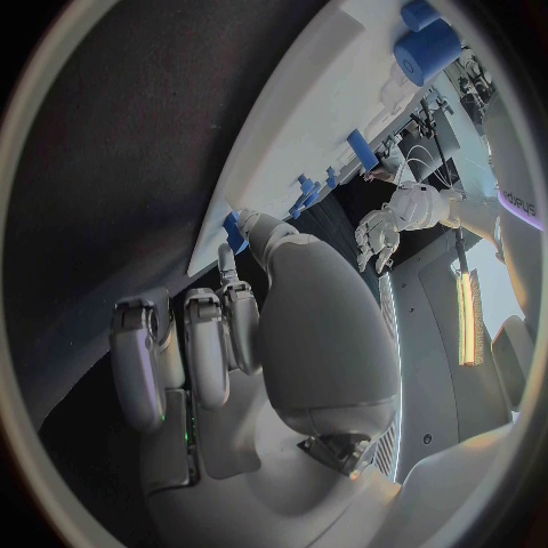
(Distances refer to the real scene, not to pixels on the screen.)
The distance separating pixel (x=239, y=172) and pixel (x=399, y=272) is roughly 346.4 centimeters.
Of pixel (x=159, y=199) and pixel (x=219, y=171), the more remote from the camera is pixel (x=219, y=171).
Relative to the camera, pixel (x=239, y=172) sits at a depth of 8.0 centimeters.
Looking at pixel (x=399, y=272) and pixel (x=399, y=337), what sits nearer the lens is pixel (x=399, y=337).
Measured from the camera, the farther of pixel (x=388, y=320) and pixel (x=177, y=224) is pixel (x=388, y=320).
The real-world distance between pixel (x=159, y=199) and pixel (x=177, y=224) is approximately 3.1 centimeters.
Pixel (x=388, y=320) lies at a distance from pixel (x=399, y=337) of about 34.0 centimeters.
